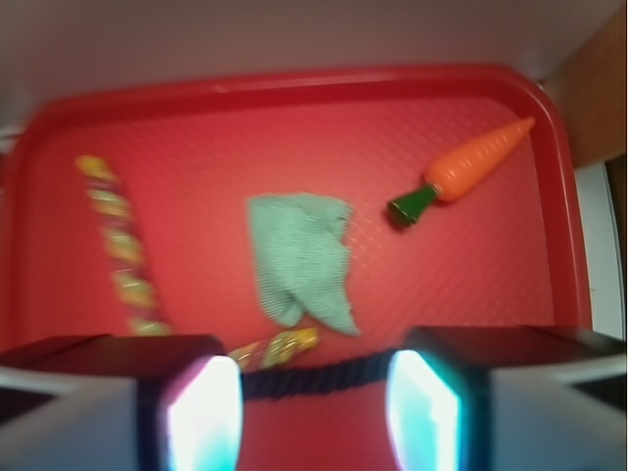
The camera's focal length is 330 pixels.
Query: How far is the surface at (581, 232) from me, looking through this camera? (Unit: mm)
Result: Looks like 201 mm.
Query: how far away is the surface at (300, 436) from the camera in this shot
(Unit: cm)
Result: Approximately 20.8 cm.
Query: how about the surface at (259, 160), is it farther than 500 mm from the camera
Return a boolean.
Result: False
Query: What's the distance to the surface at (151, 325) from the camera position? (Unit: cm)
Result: 20.6 cm.
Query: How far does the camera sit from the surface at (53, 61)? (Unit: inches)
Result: The depth is 7.7 in.
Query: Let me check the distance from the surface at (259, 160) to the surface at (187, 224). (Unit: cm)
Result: Roughly 6.8 cm in a straight line.
